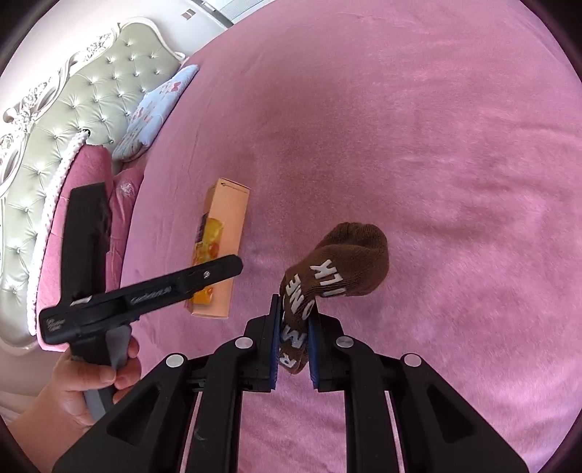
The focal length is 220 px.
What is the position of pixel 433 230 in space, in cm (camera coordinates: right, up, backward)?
(9.3, 0.9, -12.4)

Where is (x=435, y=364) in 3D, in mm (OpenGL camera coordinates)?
(90, -74, -102)

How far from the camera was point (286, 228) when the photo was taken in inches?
7.70

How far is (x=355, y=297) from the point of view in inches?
5.74

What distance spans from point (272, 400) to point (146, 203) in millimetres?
527

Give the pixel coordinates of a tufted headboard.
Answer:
(72, 108)

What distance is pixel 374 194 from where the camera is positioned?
0.155 meters

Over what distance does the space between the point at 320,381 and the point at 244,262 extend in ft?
0.549

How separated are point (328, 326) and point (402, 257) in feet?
0.255

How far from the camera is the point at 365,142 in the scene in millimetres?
168

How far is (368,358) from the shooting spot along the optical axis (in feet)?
0.216

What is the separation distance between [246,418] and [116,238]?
582 mm

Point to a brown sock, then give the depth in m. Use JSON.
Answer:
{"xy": [338, 270], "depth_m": 0.091}

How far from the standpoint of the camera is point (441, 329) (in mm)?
107

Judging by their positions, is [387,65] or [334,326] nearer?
[334,326]

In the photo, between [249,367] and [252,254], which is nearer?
[249,367]

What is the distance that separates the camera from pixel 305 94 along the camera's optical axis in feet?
0.747

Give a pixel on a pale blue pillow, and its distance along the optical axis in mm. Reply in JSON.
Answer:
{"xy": [156, 108], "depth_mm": 628}

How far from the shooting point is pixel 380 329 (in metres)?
0.130

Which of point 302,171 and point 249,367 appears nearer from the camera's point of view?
point 249,367
